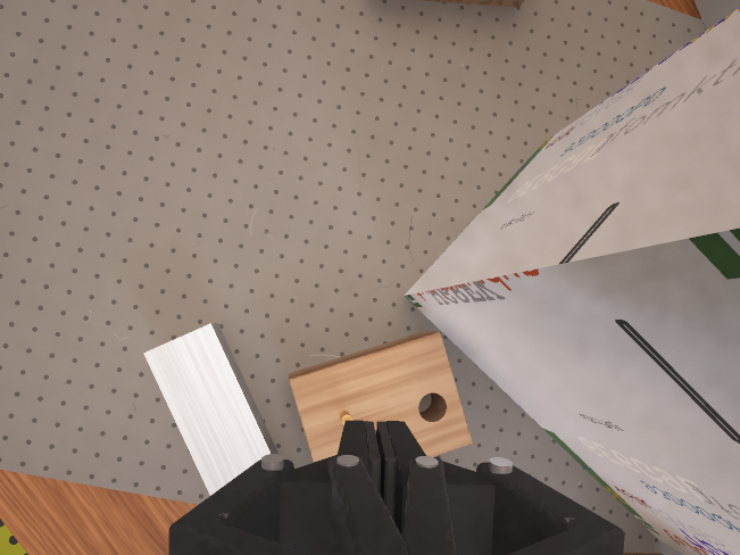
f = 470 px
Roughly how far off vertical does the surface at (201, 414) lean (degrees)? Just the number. 90
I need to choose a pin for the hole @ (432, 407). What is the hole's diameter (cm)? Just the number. 1.2
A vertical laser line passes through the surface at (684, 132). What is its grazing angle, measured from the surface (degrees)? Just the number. 0
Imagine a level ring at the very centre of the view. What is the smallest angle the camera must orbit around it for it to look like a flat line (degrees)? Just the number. 79
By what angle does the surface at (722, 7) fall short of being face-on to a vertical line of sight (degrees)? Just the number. 90
